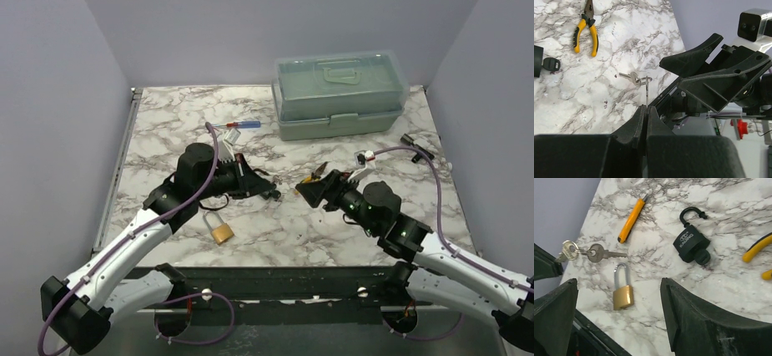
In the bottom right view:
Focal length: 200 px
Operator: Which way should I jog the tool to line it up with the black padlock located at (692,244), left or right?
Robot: right
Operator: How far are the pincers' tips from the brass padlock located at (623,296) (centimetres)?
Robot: 30.3 centimetres
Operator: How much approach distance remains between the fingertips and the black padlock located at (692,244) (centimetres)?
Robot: 15.8 centimetres
